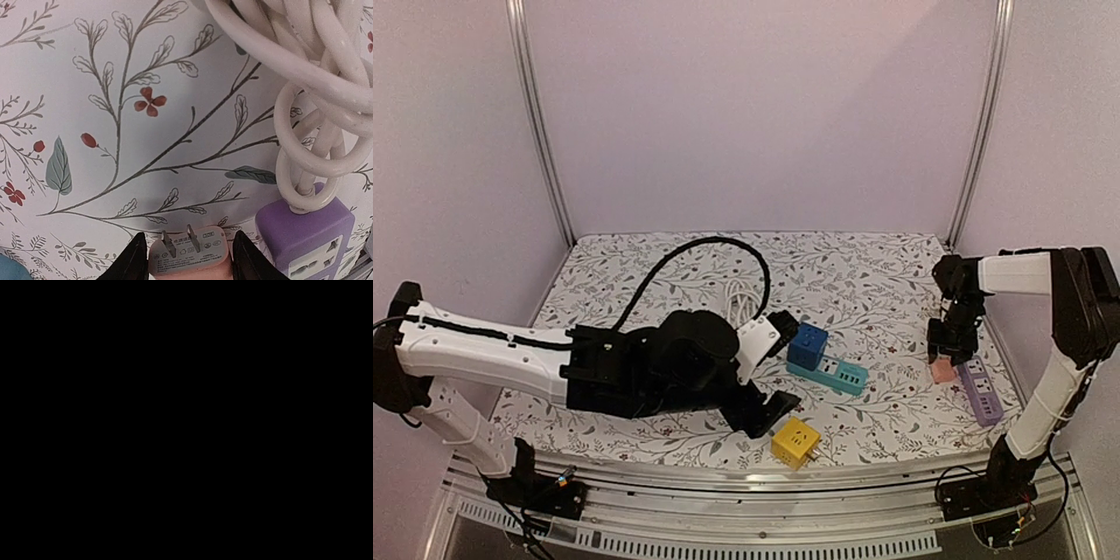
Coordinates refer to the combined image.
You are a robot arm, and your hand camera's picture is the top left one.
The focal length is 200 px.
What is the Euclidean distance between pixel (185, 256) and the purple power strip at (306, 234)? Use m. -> 0.058 m
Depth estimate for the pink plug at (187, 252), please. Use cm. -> 8.7 cm
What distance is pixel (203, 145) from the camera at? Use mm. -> 85 mm
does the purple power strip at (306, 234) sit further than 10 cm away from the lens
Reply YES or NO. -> NO
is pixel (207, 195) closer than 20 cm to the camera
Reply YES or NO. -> YES
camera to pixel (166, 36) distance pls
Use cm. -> 6.9 cm
